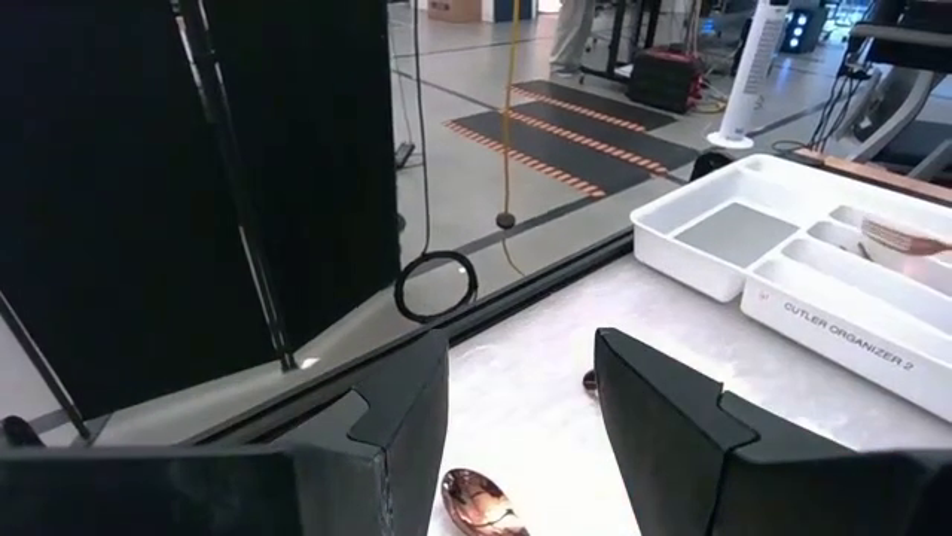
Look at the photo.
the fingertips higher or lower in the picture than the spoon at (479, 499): higher
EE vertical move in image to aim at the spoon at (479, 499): down
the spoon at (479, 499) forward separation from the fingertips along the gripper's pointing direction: 116 millimeters
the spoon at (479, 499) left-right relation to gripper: left
